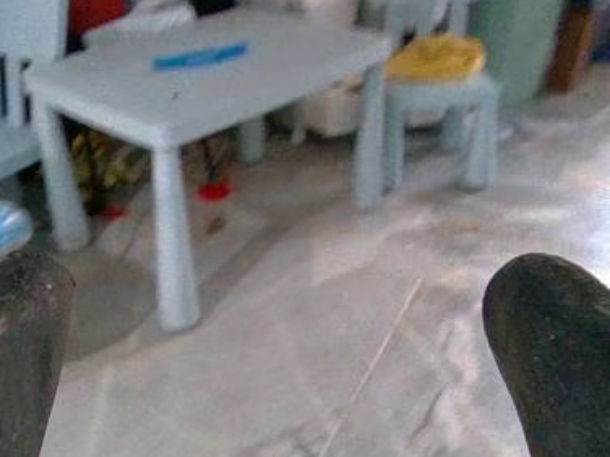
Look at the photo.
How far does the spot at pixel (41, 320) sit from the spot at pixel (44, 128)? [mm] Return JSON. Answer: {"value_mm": 1454}
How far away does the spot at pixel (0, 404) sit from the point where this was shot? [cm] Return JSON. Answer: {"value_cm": 6.8}
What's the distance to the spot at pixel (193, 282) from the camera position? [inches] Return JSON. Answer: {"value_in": 51.3}
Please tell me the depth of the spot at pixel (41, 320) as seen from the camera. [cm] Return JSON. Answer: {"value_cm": 8.1}
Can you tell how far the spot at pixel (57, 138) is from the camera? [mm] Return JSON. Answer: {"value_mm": 1424}
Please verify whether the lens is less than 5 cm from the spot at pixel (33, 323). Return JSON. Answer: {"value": false}
